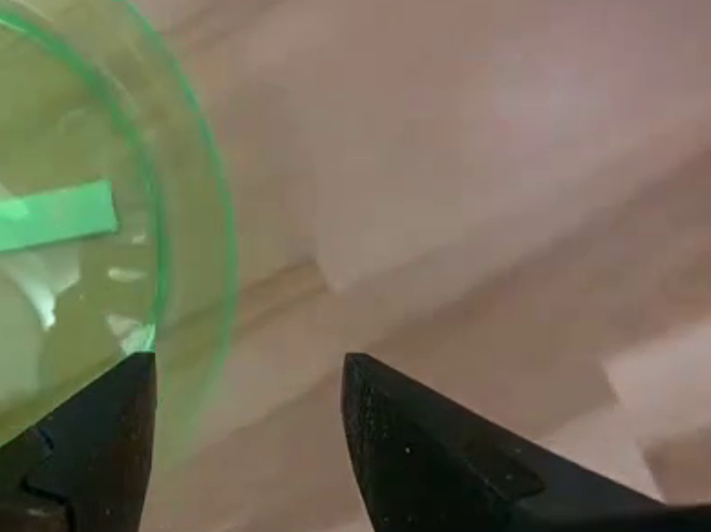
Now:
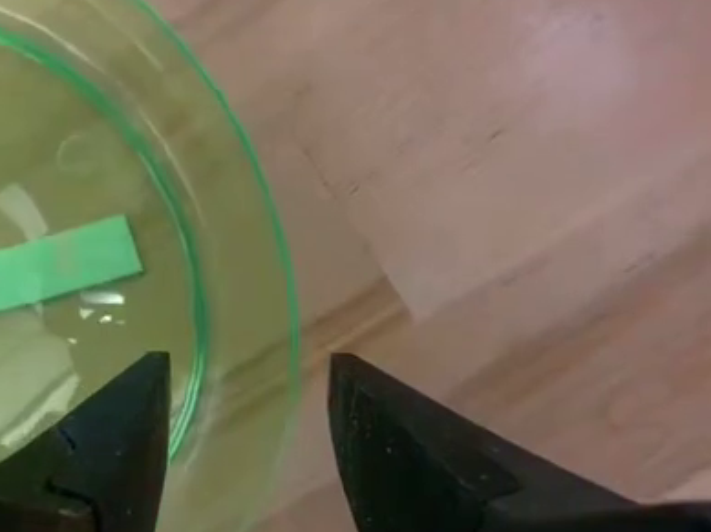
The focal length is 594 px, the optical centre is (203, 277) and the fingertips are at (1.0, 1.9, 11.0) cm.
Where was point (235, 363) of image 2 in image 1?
[183, 316]
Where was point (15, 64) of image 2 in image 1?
[31, 50]
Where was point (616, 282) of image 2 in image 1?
[503, 266]
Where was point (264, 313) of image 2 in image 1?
[210, 276]
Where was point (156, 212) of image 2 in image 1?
[135, 182]
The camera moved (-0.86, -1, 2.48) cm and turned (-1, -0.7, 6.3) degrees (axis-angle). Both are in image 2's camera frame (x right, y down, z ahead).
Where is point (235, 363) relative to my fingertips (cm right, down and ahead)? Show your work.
In image 1: (183, 316)
Lens distortion: small
Corrected for the turn = (183, 316) rotated by (1, 0.7, -6.3) degrees = (194, 307)
Disparity in y = 307 - 363 = -56 px
Pixels from centre = 307 - 277 = 30 px
Depth = (focal length * move down - pixels from centre * move ahead) / disparity = (594 * (-1) - 30 * 2.48) / (-56) = (-594 - 74.4) / (-56) = -668.4 / (-56) = 11.9 cm
Right of the camera = (x - centre x) * depth / focal length = (235 - 203) * 11.9 / 594 = 0.6 cm
Down from the camera = (y - centre y) * depth / focal length = (363 - 277) * 11.9 / 594 = 1.7 cm
Offset = (right, down, depth) - fingertips = (0.6, 1.7, 11.9) - (1.0, 1.9, 11.0) = (-0.4, -0.2, 0.9) cm
Between the fingers? maybe
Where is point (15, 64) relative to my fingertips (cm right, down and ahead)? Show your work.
In image 1: (31, 50)
Lens distortion: small
Corrected for the turn = (31, 50) rotated by (1, 0.7, -6.3) degrees = (13, 59)
Disparity in y = 59 - 64 = -5 px, too small to triangulate
Estimated depth: about 11.1 cm
Right of the camera = (x - centre x) * depth / focal length = (15 - 203) * 11.1 / 594 = -3.5 cm
Down from the camera = (y - centre y) * depth / focal length = (64 - 277) * 11.1 / 594 = -4.0 cm
Offset = (right, down, depth) - fingertips = (-3.5, -4.0, 11.1) - (1.0, 1.9, 11.0) = (-4.5, -5.9, 0.1) cm
Between the fingers? no
